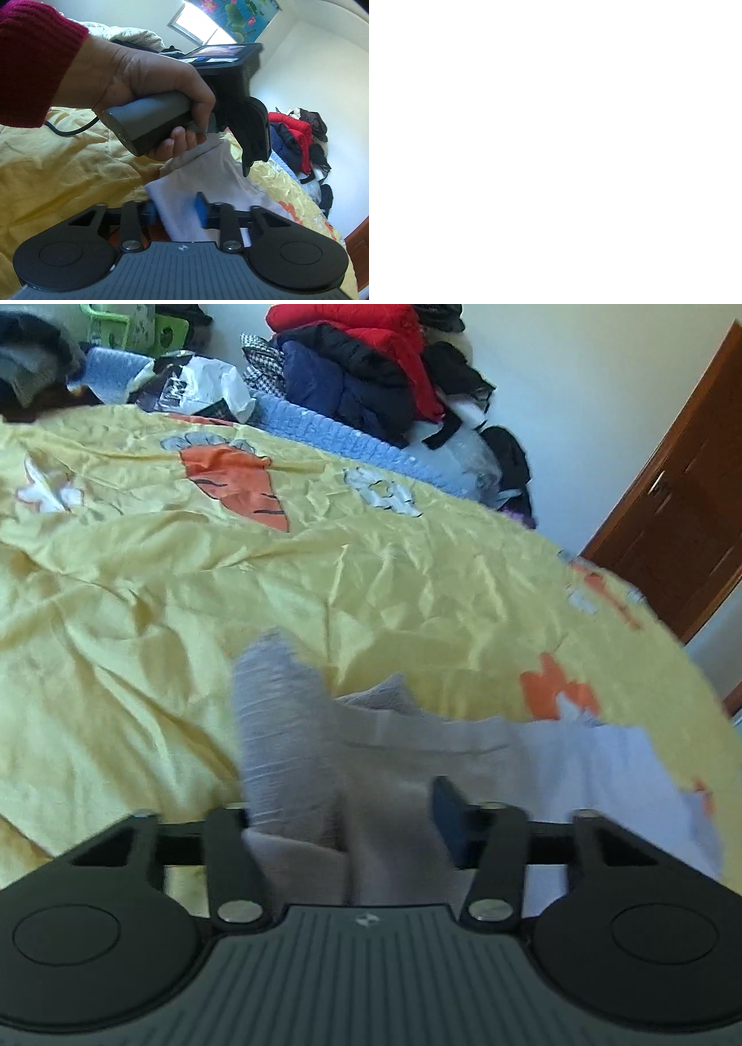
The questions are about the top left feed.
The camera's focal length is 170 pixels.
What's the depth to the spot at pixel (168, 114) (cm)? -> ~11.5 centimetres
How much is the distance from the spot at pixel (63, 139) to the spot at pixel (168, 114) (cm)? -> ~11.5 centimetres
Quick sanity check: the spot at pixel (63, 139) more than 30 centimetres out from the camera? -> no
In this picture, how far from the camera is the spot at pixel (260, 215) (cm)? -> ~7.7 centimetres
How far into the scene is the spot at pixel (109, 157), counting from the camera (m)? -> ~0.167 metres
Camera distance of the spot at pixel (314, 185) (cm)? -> ~127.6 centimetres
